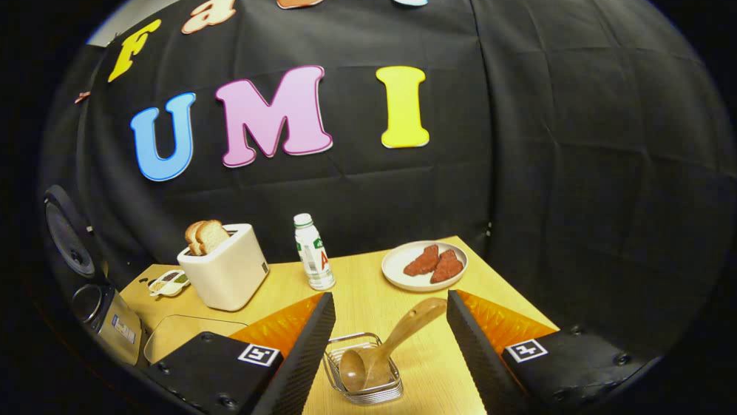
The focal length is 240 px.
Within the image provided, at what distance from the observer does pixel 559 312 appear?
59.0 centimetres

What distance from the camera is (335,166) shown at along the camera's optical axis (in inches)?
27.72

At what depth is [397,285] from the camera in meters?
0.480

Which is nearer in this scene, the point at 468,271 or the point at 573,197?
the point at 468,271

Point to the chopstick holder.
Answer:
(378, 399)

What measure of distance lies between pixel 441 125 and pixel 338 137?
1.153 ft

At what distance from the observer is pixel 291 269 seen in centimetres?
63.6

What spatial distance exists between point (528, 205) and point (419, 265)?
49.6cm

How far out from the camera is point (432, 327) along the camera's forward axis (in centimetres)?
35.5

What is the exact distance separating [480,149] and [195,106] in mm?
1031

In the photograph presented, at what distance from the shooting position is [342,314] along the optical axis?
1.420 ft

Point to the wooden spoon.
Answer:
(386, 343)

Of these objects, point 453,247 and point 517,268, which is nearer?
point 453,247

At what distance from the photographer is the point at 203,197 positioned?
647 mm

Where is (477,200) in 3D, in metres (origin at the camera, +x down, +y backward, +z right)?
(-0.027, -0.835, 0.416)

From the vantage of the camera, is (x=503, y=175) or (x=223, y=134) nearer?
(x=223, y=134)

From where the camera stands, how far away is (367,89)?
656 millimetres

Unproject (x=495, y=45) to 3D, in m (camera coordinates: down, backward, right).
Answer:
(-0.720, -0.621, 0.490)

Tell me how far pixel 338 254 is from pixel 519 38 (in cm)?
113.1
